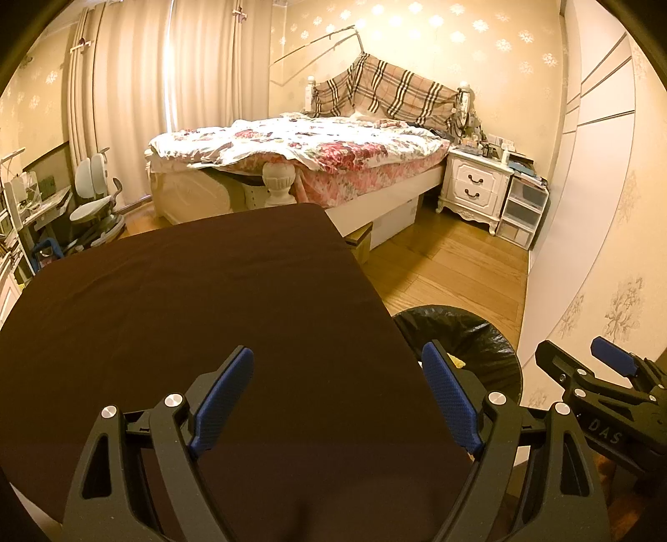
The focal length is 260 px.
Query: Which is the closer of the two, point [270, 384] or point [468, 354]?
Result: Point [270, 384], I think.
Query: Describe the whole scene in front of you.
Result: I'm looking at a bedroom through a wide-angle view, with a dark brown surface close in front of me and a bin lined with a black bag beside it. Beyond that is a bed with floral bedding, with a pale nightstand and clear drawers on its right. Long curtains hang at the back, and a desk chair stands on the left.
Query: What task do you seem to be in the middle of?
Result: I may be dropping rubbish into the lined bin, though nothing is held in the gripper in front of me.
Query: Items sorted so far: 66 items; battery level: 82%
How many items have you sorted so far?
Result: I have sorted 66 items so far.
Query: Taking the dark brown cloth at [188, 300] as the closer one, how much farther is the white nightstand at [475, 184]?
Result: It's 1.367m farther away.
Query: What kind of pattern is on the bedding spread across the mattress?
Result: Floral
